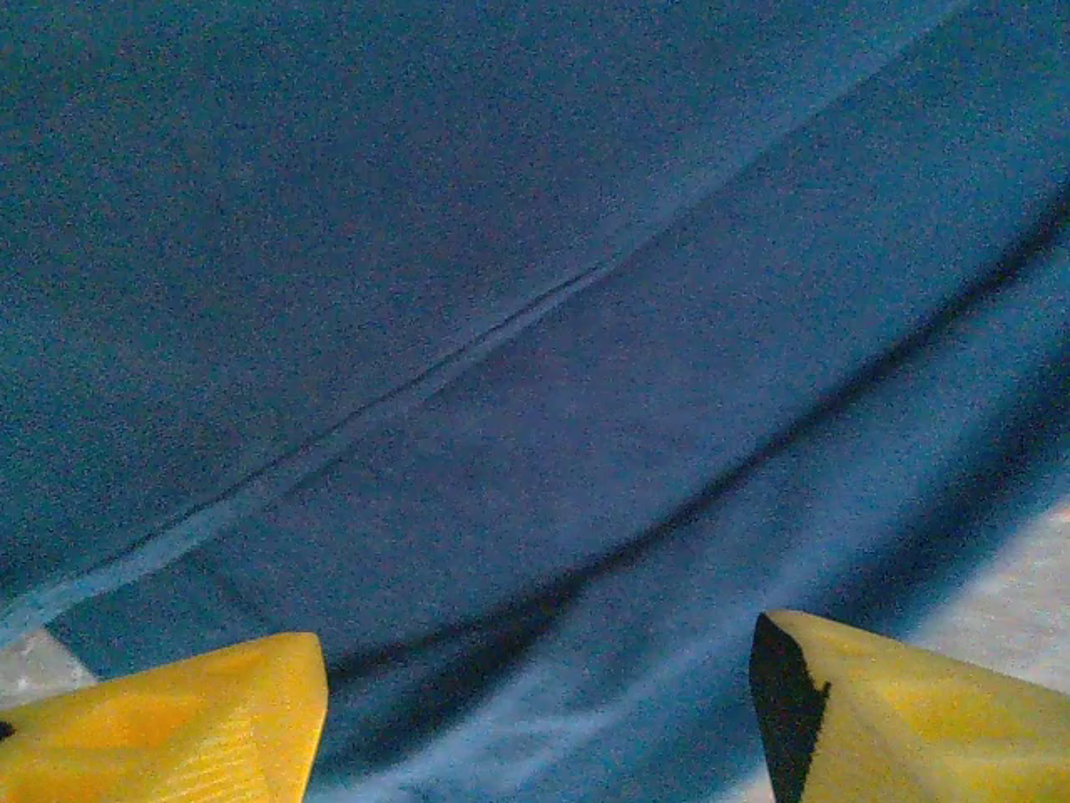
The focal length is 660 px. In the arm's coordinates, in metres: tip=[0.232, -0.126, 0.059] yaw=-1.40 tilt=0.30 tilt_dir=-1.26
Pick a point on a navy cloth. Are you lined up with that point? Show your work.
Navy cloth: pixel (502, 333)
Going straight down, the gripper lands at: (463, 474)
Error right in the image ~ 0.010 m
Error up in the image ~ 0.031 m
Image right, in the arm's axes = (cos(yaw), sin(yaw)) = (cos(-1.40), sin(-1.40)) = (0.170, -0.985)
Image up, in the arm's axes = (-sin(yaw), cos(yaw)) = (0.985, 0.170)
Move = error right * image right + error up * image up = 0.010 * (0.170, -0.985) + 0.031 * (0.985, 0.170) = (0.032, -0.005) m
New position = tip + move = (0.232, -0.126) + (0.032, -0.005) = (0.264, -0.131) m
Distance to move = sqrt(0.032**2 + (-0.005)**2) = 0.032 m
Lined up (within 0.02 m)? 0.032 >= 0.02, so no
